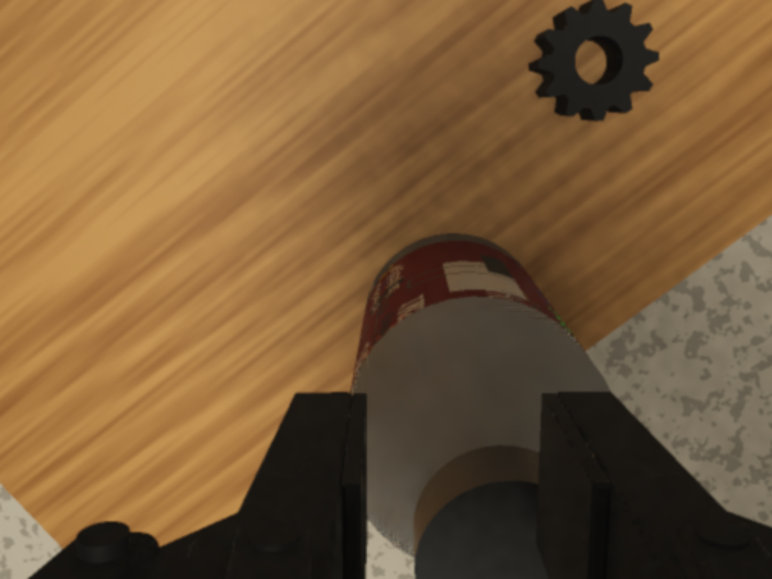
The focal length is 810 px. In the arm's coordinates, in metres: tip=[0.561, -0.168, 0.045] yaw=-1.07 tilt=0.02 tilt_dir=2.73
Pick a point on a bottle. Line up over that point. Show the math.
Bottle: at (465, 428)
Where the gripper would land: (442, 393)
Error right in the picture ≈ 0.003 m
Error up in the picture ≈ -0.004 m
Picture right, in the arm's axes = (cos(yaw), sin(yaw)) = (cos(-1.07), sin(-1.07)) = (0.480, -0.877)
Picture up, in the arm's axes = (-sin(yaw), cos(yaw)) = (0.877, 0.480)
Move = error right · picture right + error up · picture up = 0.003 · (0.480, -0.877) + (-0.004) · (0.877, 0.480) = (-0.002, -0.005) m
Target = tip + move = (0.561, -0.168) + (-0.002, -0.005) = (0.559, -0.173) m
Length of the move = √((-0.002)² + (-0.005)²) = 0.005 m
Lined up already (within 0.02 m)? 0.005 < 0.02, so yes
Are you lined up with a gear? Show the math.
Gear: at (615, 51)
Where the gripper would land: (442, 393)
Error right in the picture ≈ 0.055 m
Error up in the picture ≈ 0.068 m
Picture right, in the arm's axes = (cos(yaw), sin(yaw)) = (cos(-1.07), sin(-1.07)) = (0.480, -0.877)
Picture up, in the arm's axes = (-sin(yaw), cos(yaw)) = (0.877, 0.480)
Move = error right · picture right + error up · picture up = 0.055 · (0.480, -0.877) + 0.068 · (0.877, 0.480) = (0.086, -0.016) m
Target = tip + move = (0.561, -0.168) + (0.086, -0.016) = (0.647, -0.184) m
Length of the move = √(0.086² + (-0.016)²) = 0.087 m
Lined up (within 0.02 m)? 0.087 ≥ 0.02, so no
